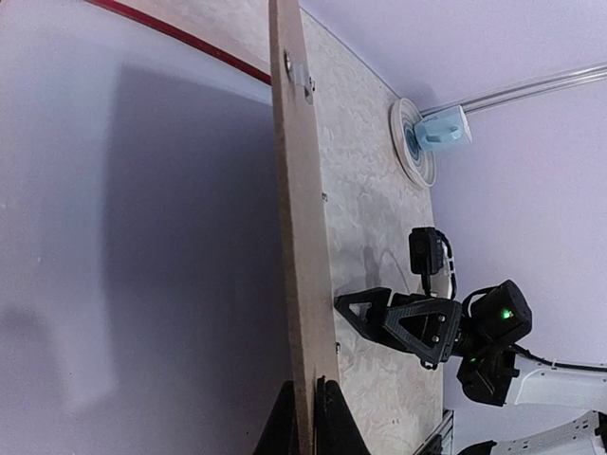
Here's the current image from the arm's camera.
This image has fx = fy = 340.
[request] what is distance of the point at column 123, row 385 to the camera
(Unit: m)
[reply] About 0.175 m.
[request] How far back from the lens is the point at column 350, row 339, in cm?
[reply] About 37.4 cm.
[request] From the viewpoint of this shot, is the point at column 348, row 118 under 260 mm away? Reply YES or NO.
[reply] NO.
